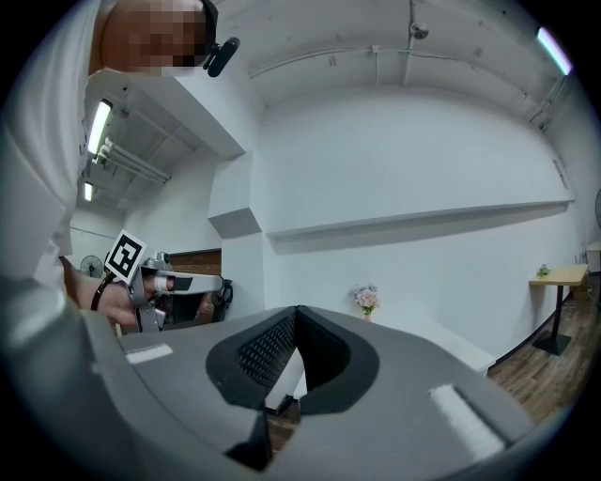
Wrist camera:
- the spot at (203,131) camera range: 0.8m
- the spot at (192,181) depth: 1.6m
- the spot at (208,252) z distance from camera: 1.4m
